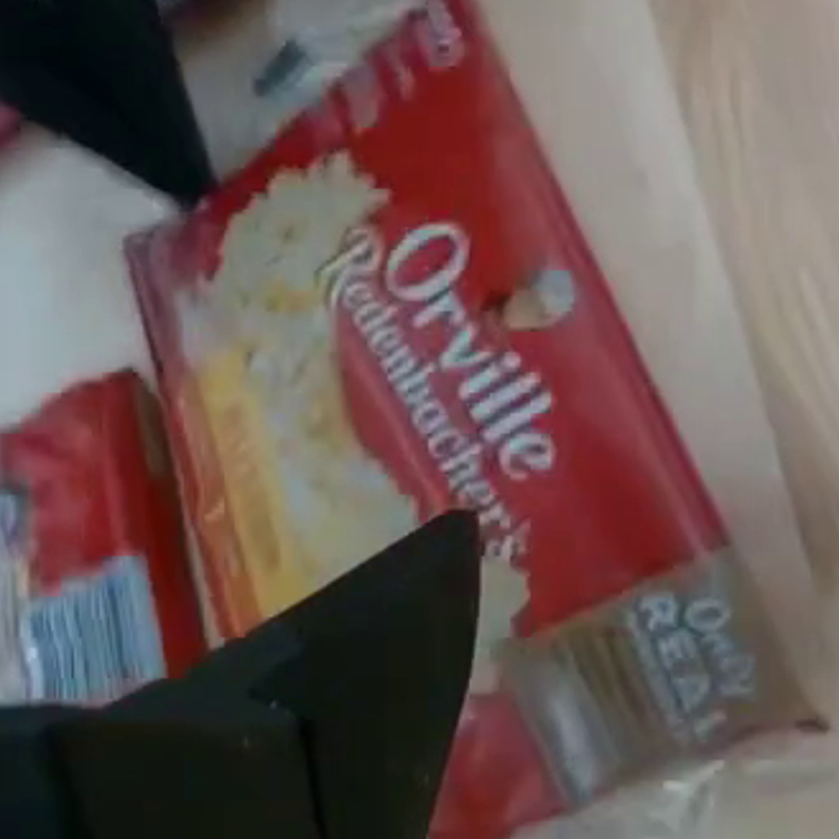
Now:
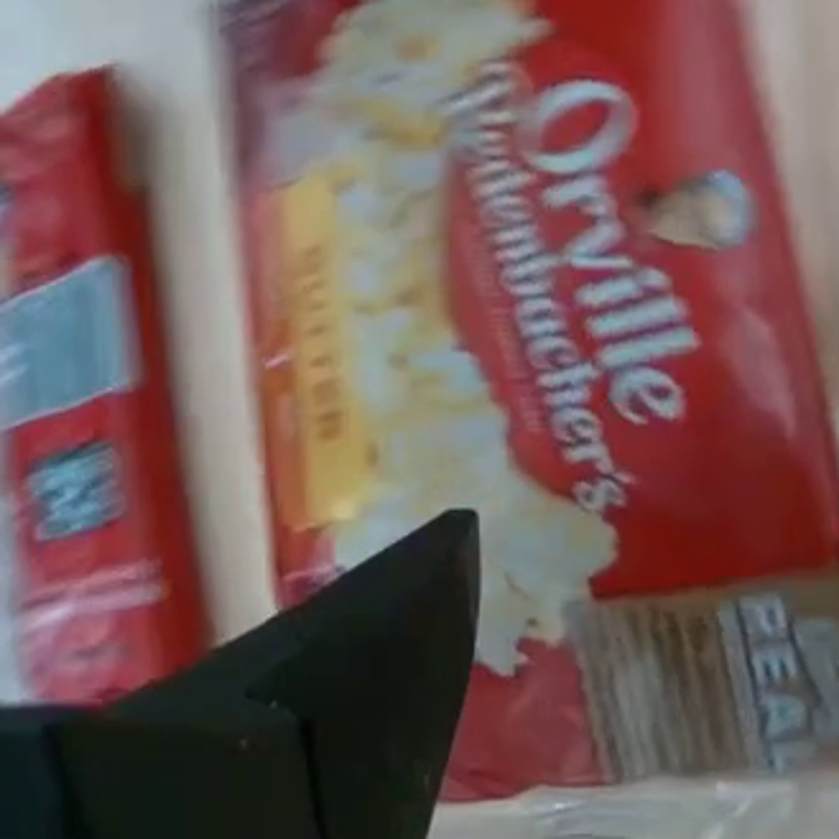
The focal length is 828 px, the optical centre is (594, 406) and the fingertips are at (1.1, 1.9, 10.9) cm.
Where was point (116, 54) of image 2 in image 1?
[125, 350]
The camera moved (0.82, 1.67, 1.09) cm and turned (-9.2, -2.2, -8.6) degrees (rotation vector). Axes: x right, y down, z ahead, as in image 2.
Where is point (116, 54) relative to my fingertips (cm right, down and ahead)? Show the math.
Same point in image 1: (125, 350)
Lens distortion: small
With the camera's turn undone = (125, 350) rotated by (9.2, 2.2, 8.6) degrees = (176, 148)
Disparity in y = 148 − 54 = 94 px
Pixels from centre = 148 − 406 = -258 px
Depth = (focal length × move down − pixels from centre × move ahead) / disparity = (828 × 1.67 − (-258) × 1.09) / 94 = (1382.76 − (-281.22)) / 94 = 1663.98 / 94 = 17.7 cm
Right of the camera ≈ -10.4 cm
Down from the camera ≈ -7.6 cm
From the fingertips = (right, down, depth) − fingertips = (-10.4, -7.6, 17.7) − (1.1, 1.9, 10.9) = (-11.5, -9.5, 6.8) cm
Between the fingers? no
